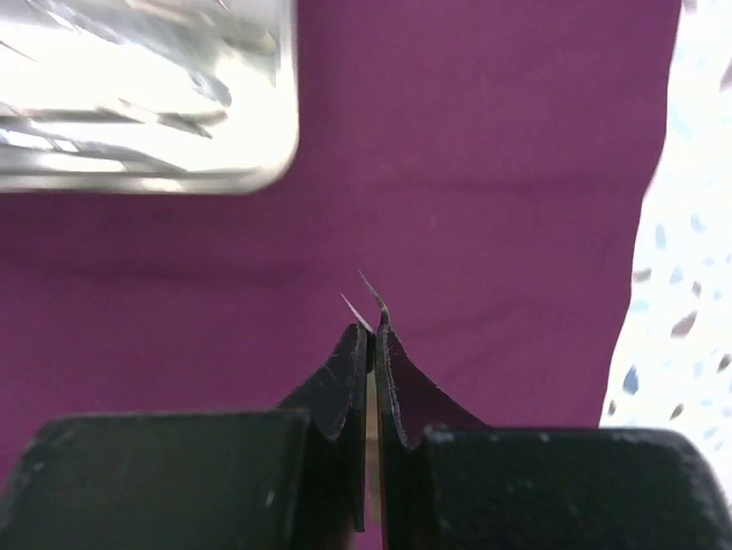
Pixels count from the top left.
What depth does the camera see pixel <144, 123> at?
~23.9 centimetres
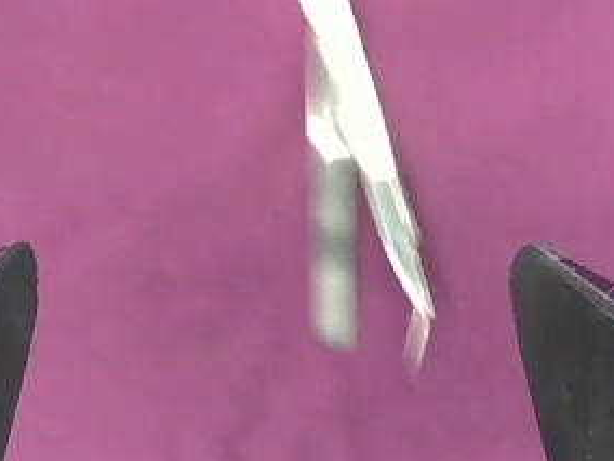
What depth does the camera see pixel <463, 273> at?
~25.4 centimetres
